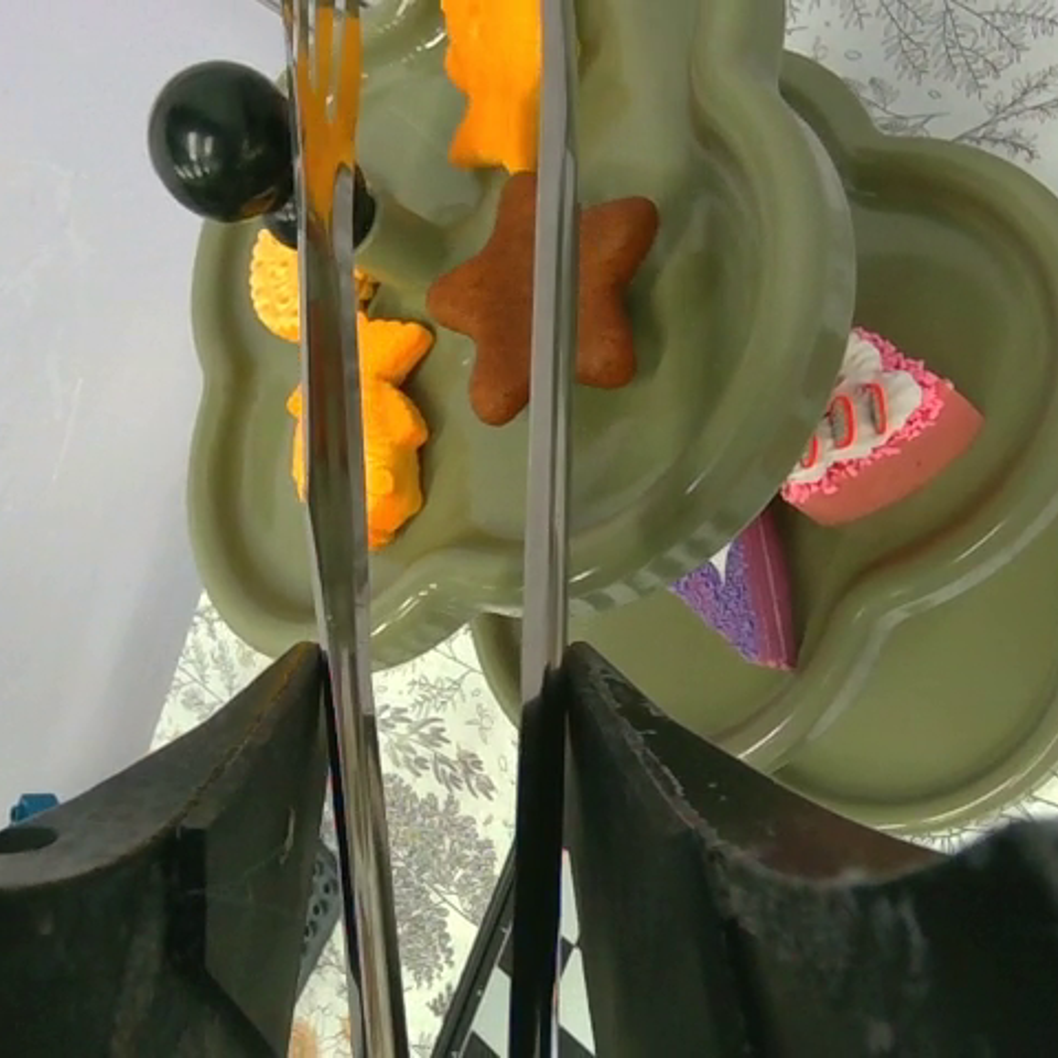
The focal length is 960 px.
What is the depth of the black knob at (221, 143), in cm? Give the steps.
Physical span ≈ 2.8 cm
Edges: (221, 62), (221, 221)
Apparent span = 221 − 62 = 159 px
Depth = focal length × physical span / apparent span = 960 × 2.8 / 159 = 16.9 cm
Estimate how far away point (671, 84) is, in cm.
18.5
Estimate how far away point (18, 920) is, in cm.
4.6
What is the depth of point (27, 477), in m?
0.661
